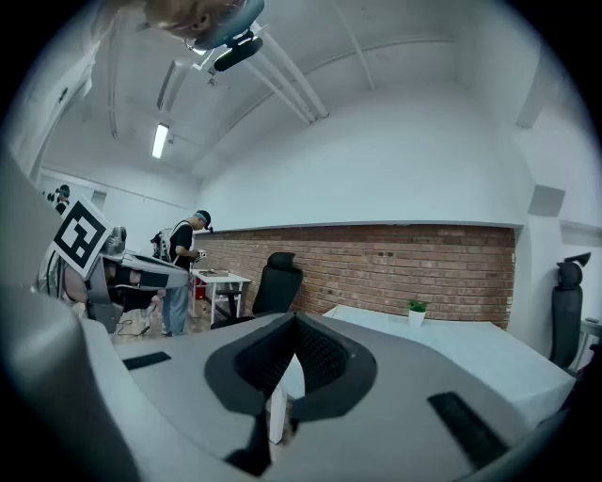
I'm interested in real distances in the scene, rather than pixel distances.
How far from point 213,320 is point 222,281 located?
1.522 feet

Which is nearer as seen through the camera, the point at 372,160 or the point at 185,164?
the point at 372,160

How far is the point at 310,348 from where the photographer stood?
85 mm

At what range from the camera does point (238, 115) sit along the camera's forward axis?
5.666 ft

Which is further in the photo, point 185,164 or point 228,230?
point 185,164

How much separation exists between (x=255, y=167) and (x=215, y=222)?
1258mm

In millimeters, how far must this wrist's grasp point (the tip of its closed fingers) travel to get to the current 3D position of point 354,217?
1031

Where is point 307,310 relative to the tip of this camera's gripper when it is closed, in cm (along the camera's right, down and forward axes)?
(8.1, 58.4, 113.7)

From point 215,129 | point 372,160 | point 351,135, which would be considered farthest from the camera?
point 215,129

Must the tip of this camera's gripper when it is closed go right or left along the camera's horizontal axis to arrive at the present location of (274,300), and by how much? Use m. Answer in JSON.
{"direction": "left", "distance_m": 0.214}

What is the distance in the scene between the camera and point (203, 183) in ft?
11.449

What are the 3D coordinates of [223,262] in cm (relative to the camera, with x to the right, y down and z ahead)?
(-129.0, 35.2, 224.6)

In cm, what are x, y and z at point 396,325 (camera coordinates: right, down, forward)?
(58.4, 50.2, 68.2)

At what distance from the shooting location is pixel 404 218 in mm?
814

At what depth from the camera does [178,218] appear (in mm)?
3090

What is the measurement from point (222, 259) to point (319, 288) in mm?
1848

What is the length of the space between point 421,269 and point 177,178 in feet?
16.912

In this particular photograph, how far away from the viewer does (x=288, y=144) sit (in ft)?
5.332

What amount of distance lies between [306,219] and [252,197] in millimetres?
975

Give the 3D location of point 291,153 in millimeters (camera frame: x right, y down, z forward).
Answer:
(-96, -1055, 1552)

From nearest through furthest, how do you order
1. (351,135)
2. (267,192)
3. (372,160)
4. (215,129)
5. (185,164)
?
(372,160) → (351,135) → (267,192) → (215,129) → (185,164)

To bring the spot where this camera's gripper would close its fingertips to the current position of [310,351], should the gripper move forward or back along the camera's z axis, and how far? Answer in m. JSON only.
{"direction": "back", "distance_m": 0.022}

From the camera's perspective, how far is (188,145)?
2.259m

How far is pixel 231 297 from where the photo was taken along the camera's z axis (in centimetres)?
117.0

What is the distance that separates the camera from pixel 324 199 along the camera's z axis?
1195 millimetres

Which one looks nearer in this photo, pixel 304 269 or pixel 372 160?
pixel 372 160

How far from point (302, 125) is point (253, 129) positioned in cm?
99.6
